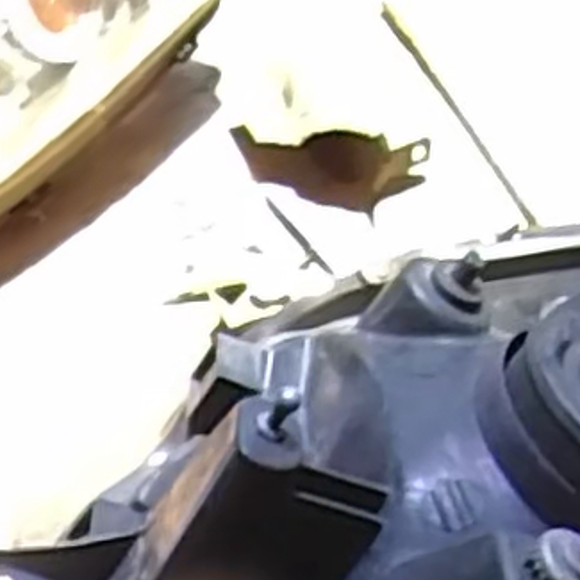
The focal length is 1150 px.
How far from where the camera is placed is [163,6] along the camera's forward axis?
704mm

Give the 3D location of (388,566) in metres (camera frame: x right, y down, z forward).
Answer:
(0.029, 0.083, 0.355)

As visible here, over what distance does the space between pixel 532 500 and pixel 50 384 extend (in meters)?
0.362

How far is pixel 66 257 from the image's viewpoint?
678 millimetres

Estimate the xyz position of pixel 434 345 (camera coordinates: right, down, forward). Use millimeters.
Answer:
(52, 20, 420)

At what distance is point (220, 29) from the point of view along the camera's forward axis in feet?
2.869

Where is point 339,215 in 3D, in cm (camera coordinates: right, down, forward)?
(3.1, -4.7, 72.1)

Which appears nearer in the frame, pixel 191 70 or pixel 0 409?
pixel 0 409

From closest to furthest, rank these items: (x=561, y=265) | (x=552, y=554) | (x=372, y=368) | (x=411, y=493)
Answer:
(x=552, y=554), (x=411, y=493), (x=372, y=368), (x=561, y=265)

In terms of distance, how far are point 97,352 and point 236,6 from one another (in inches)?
13.48

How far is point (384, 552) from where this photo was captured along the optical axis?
35.9 cm

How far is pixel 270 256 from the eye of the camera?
2.220 ft

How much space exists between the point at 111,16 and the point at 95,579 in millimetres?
408

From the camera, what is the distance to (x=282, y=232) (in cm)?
68.1

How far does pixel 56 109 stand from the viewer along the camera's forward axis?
0.686m

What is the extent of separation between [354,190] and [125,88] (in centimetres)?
15.2

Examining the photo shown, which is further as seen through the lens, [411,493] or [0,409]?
[0,409]

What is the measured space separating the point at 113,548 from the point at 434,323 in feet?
0.455

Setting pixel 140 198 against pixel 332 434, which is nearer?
pixel 332 434

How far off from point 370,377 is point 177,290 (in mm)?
272

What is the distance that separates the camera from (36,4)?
2.245 ft

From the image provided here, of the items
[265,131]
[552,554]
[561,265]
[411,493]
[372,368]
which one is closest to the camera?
[552,554]

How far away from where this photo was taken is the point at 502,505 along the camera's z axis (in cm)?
35.9
